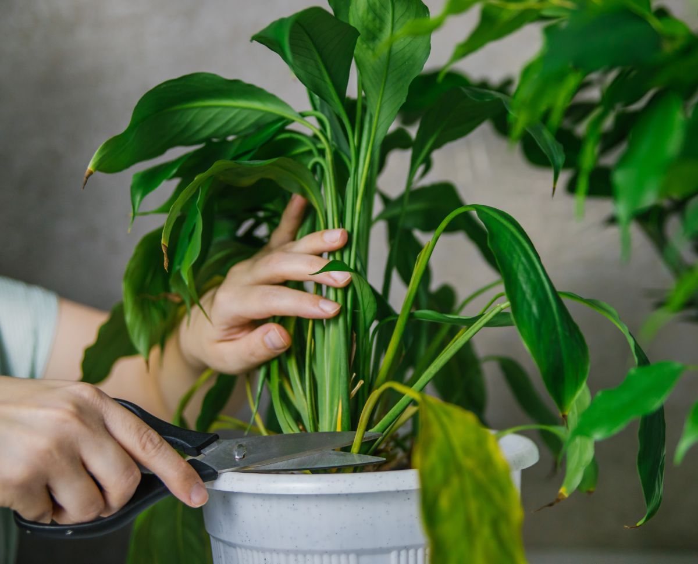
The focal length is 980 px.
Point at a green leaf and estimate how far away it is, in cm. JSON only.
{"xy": [647, 421], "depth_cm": 49.9}
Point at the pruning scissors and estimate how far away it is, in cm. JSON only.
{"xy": [216, 463], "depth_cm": 55.8}
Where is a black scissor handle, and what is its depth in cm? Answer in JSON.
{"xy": [143, 488], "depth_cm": 55.8}
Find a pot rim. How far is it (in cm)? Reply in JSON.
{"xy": [359, 481], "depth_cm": 52.2}
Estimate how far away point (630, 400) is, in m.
0.400
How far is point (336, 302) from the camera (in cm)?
59.7
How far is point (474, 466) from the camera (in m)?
0.423
